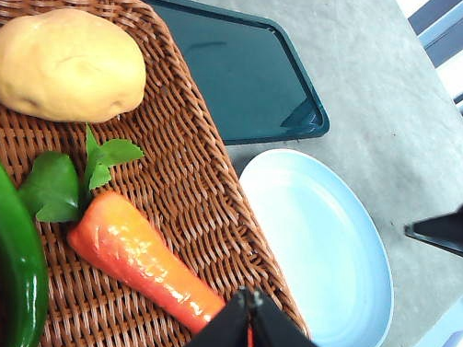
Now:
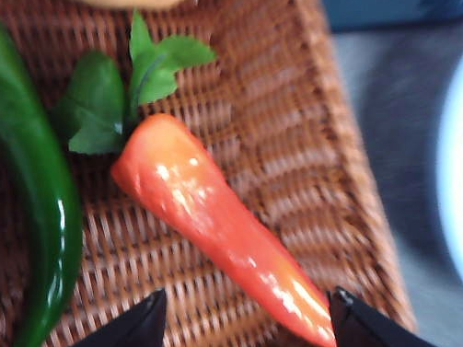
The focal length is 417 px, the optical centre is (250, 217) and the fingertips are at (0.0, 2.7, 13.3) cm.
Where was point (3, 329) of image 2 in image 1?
out of view
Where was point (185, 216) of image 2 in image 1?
[135, 263]
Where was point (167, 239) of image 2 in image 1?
[112, 295]
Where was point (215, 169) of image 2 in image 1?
[154, 229]
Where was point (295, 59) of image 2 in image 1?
[201, 154]
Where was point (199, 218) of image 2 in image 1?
[146, 265]
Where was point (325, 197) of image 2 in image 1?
[234, 248]
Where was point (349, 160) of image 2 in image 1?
[249, 219]
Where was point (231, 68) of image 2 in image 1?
[151, 165]
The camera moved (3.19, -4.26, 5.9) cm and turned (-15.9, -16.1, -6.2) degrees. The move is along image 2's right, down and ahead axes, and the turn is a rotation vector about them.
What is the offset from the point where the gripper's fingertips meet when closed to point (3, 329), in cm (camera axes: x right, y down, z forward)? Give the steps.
Same point in image 1: out of view, so can't triangulate
Estimated depth ≈ 16.9 cm
Right of the camera = (x − centre x) × depth / focal length = (3 − 250) × 16.9 / 417 = -10.0 cm
Down from the camera = (y − centre y) × depth / focal length = (329 − 217) × 16.9 / 417 = 4.5 cm
Offset = (right, down, depth) − fingertips = (-10.0, 4.5, 16.9) − (0.0, 2.7, 13.3) = (-10.0, 1.8, 3.6) cm
If I closed now, would that point be between the fingertips? no
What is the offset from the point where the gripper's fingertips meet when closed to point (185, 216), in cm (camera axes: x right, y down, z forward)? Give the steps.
Same point in image 1: (135, 263)
Lens distortion: small
Corrected for the turn = (135, 263) rotated by (15.9, 16.1, 6.2) degrees = (257, 140)
Disparity in y = 140 − 216 = -76 px
Pixels from centre = 140 − 217 = -77 px
Depth = (focal length × move down − pixels from centre × move ahead) / disparity = (417 × (-4.26) − (-77) × 5.9) / (-76) = (-1776.42 − (-454.3)) / (-76) = -1322.12 / (-76) = 17.4 cm
Right of the camera = (x − centre x) × depth / focal length = (185 − 250) × 17.4 / 417 = -2.7 cm
Down from the camera = (y − centre y) × depth / focal length = (216 − 217) × 17.4 / 417 = 0.0 cm
Offset = (right, down, depth) − fingertips = (-2.7, 0.0, 17.4) − (0.0, 2.7, 13.3) = (-2.7, -2.7, 4.1) cm
If I closed now, would that point be between the fingertips? no
